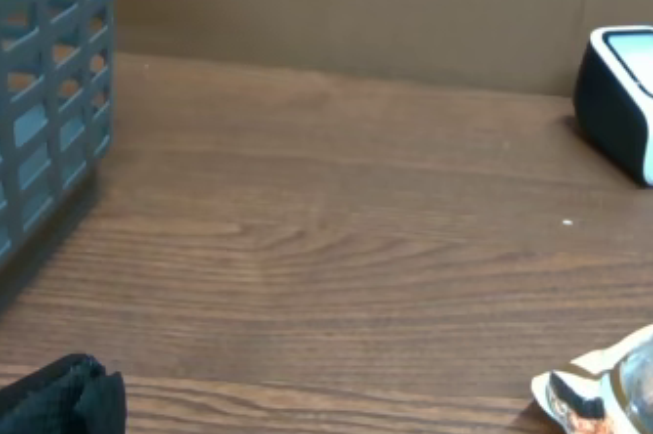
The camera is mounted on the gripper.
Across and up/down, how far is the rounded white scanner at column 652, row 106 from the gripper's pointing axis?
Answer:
Right: 0.175 m; down: 0.094 m.
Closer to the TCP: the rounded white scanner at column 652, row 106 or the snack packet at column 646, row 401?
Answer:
The snack packet.
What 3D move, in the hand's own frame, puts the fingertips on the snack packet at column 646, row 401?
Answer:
Right: 0.104 m; down: 0.146 m; forward: 0.138 m.
